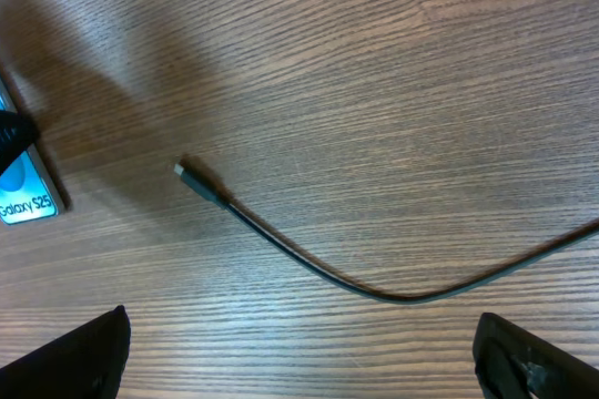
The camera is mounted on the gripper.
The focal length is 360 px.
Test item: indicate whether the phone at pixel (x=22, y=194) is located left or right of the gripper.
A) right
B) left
B
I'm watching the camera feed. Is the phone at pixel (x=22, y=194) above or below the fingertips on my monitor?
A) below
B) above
B
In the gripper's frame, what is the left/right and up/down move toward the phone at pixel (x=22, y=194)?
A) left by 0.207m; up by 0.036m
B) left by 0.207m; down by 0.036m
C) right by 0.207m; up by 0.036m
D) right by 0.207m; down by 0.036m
B
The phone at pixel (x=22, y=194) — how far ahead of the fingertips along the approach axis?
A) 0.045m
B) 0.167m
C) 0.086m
B
